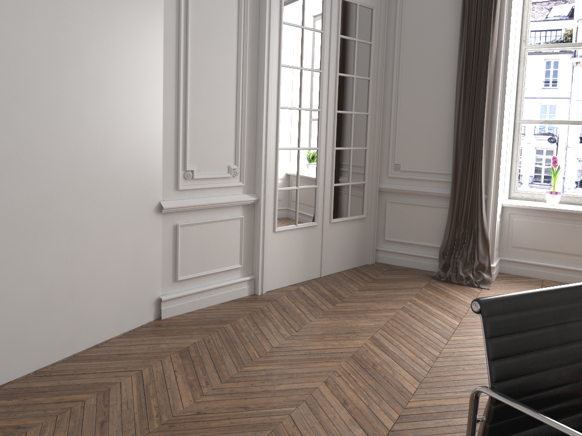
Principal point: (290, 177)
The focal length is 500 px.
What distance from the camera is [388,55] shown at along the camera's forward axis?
5.00 metres

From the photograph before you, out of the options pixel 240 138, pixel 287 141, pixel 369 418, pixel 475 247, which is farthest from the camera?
pixel 475 247

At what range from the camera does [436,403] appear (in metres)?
2.50

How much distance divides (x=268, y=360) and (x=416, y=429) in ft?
3.08

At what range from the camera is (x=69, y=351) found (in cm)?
287

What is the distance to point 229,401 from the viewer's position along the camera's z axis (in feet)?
8.06

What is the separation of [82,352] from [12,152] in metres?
1.23

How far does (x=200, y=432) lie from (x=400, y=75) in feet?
12.4

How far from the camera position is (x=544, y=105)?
7.46 m

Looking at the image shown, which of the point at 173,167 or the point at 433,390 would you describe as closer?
the point at 433,390

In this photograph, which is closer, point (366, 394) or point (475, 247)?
point (366, 394)

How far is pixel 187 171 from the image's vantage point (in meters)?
3.53

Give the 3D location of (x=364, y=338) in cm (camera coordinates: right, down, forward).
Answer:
(48, 104, 325)

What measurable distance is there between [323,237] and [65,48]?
2679 mm

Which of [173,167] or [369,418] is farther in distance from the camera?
[173,167]

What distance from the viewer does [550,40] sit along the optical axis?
24.2 feet

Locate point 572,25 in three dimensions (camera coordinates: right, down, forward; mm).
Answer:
(4046, -2183, 7233)

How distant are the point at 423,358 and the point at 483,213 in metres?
1.97

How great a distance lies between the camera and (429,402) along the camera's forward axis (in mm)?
2504

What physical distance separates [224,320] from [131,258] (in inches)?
30.5

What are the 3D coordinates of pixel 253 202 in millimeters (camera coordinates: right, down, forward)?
(-293, 202, 3953)

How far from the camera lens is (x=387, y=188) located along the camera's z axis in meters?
5.04

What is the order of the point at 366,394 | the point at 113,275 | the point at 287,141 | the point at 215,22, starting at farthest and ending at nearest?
the point at 287,141
the point at 215,22
the point at 113,275
the point at 366,394
